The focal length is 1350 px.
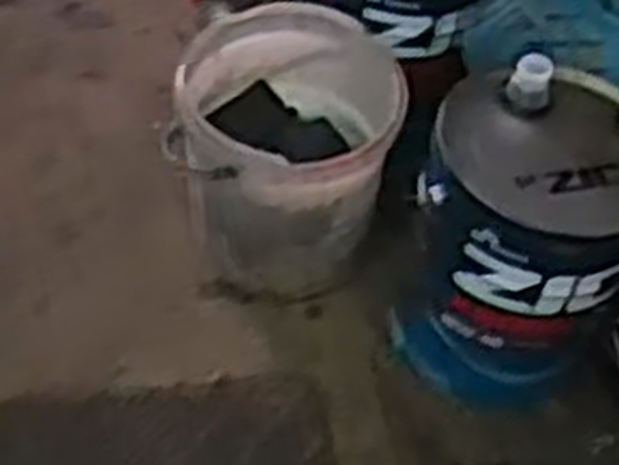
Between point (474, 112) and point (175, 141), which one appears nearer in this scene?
point (474, 112)

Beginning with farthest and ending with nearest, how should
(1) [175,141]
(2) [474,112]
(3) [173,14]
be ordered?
(3) [173,14] > (1) [175,141] > (2) [474,112]

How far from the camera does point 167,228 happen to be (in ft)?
6.224

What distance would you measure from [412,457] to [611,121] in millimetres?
501

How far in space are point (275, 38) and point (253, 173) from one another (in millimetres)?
248

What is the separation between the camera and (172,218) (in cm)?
190.0

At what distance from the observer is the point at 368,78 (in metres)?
1.869

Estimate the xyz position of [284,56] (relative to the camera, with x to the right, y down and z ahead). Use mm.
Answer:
(-35, -238, 1848)

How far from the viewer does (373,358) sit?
5.990 feet

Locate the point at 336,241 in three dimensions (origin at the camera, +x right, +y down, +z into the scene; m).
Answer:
(0.035, 0.013, 1.801)

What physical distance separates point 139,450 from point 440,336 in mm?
402

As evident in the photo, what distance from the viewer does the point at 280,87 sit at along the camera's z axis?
74.08 inches

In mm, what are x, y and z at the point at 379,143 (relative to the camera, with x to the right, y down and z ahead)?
(90, -116, 1780)

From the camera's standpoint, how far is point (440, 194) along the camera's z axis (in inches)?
63.64

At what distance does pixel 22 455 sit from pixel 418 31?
0.768 metres

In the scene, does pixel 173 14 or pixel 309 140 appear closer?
pixel 309 140

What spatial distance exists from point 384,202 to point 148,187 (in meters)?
0.352

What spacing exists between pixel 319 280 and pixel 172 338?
0.696ft

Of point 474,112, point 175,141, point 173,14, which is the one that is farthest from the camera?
point 173,14

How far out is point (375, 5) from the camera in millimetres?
1824

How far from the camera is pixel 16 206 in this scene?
78.34 inches

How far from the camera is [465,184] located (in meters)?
1.582
